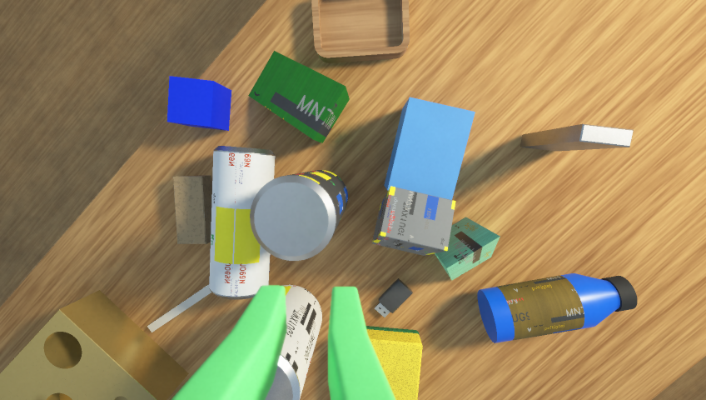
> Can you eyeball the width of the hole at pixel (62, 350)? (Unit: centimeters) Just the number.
3.7
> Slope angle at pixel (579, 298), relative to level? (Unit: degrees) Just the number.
30
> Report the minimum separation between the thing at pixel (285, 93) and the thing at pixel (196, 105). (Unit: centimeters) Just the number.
1.7
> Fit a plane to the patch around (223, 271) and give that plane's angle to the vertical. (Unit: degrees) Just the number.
78
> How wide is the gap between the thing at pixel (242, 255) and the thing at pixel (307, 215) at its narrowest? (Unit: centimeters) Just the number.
1.6
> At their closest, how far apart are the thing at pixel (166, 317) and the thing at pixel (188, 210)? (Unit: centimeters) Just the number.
3.9
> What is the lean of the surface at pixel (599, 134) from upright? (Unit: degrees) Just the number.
90
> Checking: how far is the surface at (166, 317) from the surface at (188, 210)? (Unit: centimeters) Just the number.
12.2
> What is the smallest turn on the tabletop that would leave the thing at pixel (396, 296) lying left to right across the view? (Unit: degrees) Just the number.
48
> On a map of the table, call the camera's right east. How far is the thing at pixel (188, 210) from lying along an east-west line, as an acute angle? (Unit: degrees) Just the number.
89
